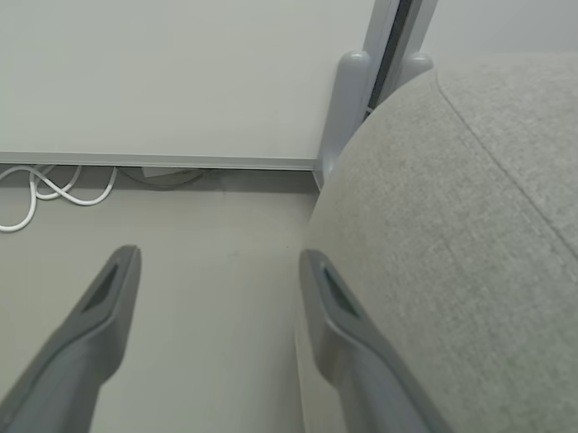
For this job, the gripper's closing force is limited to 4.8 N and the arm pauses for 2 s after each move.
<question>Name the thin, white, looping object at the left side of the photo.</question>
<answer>A white cable</answer>
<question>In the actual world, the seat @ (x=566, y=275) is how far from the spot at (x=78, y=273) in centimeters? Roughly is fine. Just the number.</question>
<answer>51</answer>
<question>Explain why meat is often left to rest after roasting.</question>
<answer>Resting lets the juices settle back through the meat, so less is lost when it is carved.</answer>
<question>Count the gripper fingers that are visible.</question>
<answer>There are two gripper fingers visible.</answer>
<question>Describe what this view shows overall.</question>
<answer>The camera looks past two grey gripper fingers at a plain, pale floor. A rounded piece covered in light grey fabric fills the right side, and a large white panel with a grey edge runs across the top. A white cable lies on the floor at the left, near the bottom of the panel.</answer>
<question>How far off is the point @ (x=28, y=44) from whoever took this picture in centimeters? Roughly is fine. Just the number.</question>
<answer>45</answer>
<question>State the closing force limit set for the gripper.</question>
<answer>The closing force is limited to 4.8 N.</answer>
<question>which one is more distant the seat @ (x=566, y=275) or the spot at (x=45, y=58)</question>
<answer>spot at (x=45, y=58)</answer>
